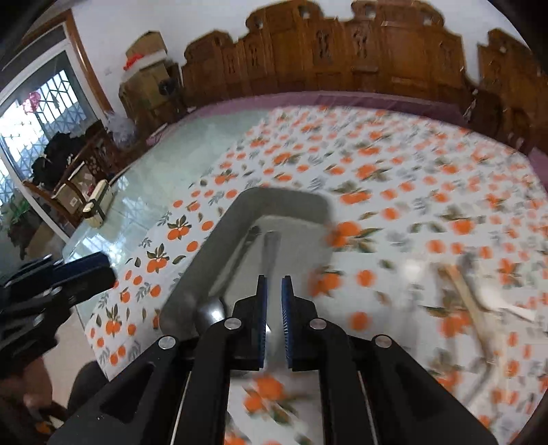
what is distance between pixel 368,316 and pixel 401,245
(A) 5.2 centimeters
(B) 18.2 centimeters
(C) 9.7 centimeters
C
Quick one: depth of pixel 286,141?
(A) 84.5 centimeters
(B) 44.1 centimeters
B
Tell which is farther away: pixel 368,316 or pixel 429,125.
(A) pixel 429,125
(B) pixel 368,316
A
Tell me which of pixel 401,245 and pixel 394,180 sits nearer to the lens.
(A) pixel 394,180
(B) pixel 401,245
B
Which is nearest the camera out of pixel 240,55 and pixel 200,315?
(A) pixel 240,55
(B) pixel 200,315
B
